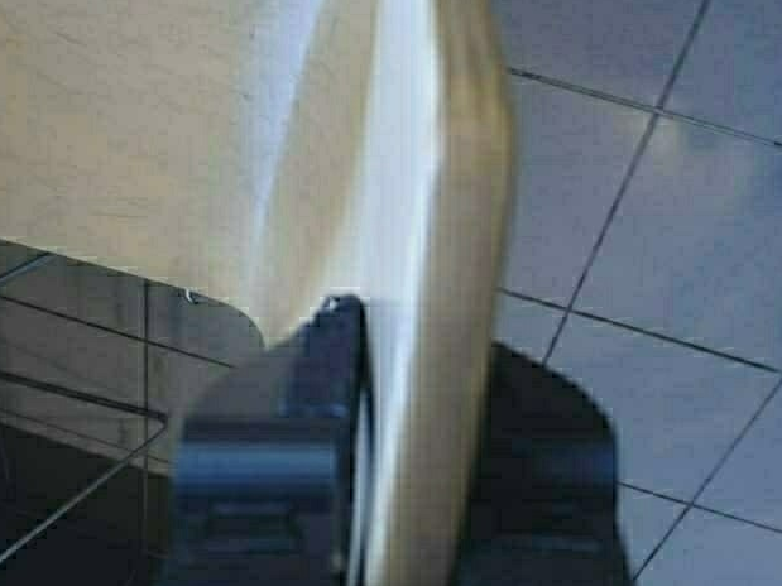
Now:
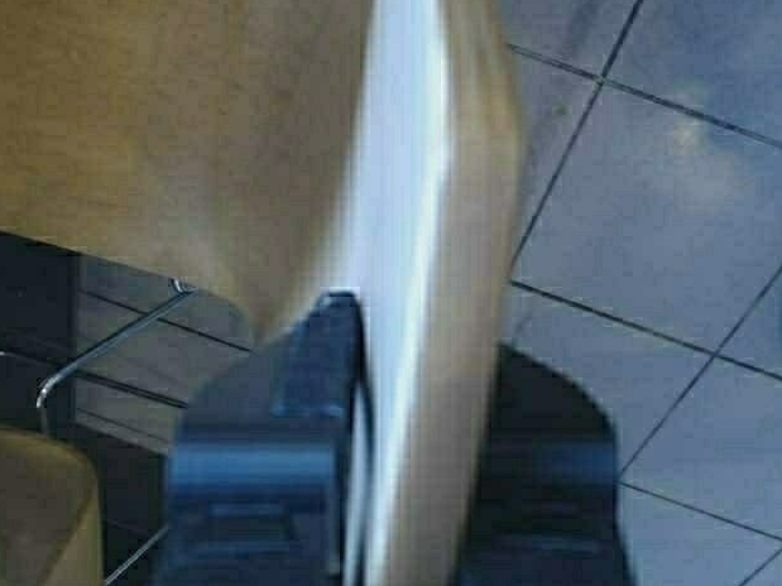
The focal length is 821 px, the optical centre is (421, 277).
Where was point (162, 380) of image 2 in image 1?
[78, 377]
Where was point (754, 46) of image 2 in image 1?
out of view
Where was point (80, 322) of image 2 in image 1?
out of view
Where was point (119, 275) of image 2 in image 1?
[18, 273]
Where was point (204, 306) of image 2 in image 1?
[101, 297]
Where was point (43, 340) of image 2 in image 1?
out of view
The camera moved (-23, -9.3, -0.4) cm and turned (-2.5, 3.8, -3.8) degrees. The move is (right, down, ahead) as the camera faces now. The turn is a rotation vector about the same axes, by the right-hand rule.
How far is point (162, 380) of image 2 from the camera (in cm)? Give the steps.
Same point in image 1: (78, 377)
Lens distortion: small
Without the rotation = (78, 377) rotated by (2.5, -3.8, 3.8) degrees = (9, 318)
Shift in x = 9 - 162 = -153 px
Pixels from centre = 9 - 421 = -412 px
Depth = (focal length * move right - pixels from centre * move ahead) / shift = (821 * (-23) - (-412) * (-0.4)) / (-153) = (-18883 - 164.8) / (-153) = -19047.8 / (-153) = 124.5 cm
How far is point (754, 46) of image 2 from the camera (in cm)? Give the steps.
Same point in image 1: out of view, so can't triangulate
Depth by eye ~ 81.6 cm
